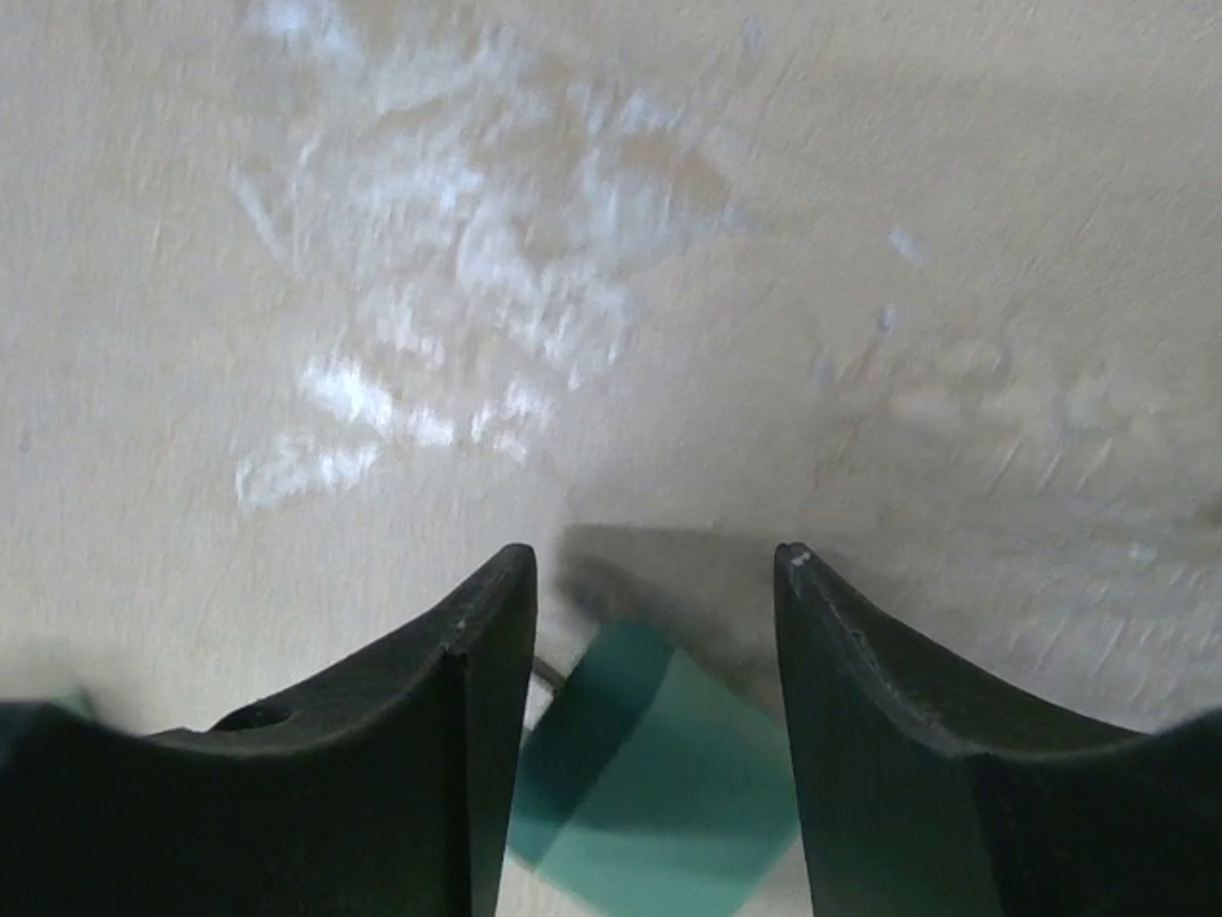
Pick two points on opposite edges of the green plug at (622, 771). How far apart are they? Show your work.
True size ≈ 4.4 cm
Edge pixels: (545, 713), (765, 878)
Size in the image = √((765 − 545)² + (878 − 713)²) = 275 px
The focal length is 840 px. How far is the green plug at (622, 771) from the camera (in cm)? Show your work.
Depth = focal length × true size ÷ size in the image = 840 × 4.4 ÷ 275 = 13.4 cm
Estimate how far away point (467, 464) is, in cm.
16.2
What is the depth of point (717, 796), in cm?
13.3
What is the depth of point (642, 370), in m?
0.153
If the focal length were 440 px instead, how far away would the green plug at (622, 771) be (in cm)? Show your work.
Depth = focal length × true size ÷ size in the image = 440 × 4.4 ÷ 275 = 7.0 cm
